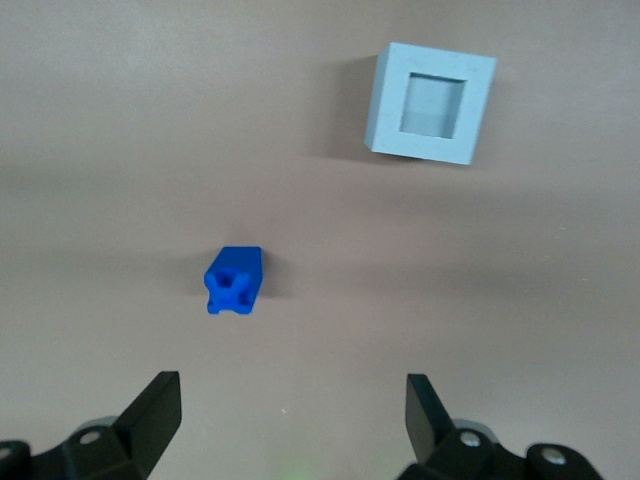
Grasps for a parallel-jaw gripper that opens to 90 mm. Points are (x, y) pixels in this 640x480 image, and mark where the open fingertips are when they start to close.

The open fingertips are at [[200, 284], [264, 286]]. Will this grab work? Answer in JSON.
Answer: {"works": true}

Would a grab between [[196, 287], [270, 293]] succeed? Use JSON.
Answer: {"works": true}

